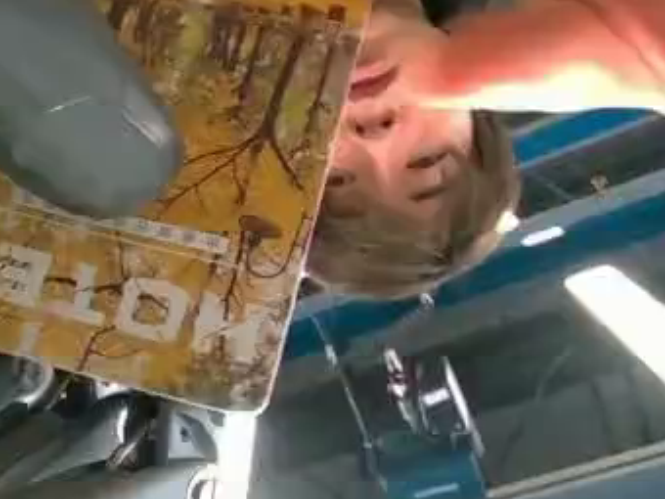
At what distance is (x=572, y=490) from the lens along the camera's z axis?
2.539m

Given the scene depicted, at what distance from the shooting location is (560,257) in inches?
176.52

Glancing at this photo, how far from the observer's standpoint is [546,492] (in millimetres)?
2547

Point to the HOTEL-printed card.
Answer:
(186, 114)

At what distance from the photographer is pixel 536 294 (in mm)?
4405

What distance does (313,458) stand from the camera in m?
3.761
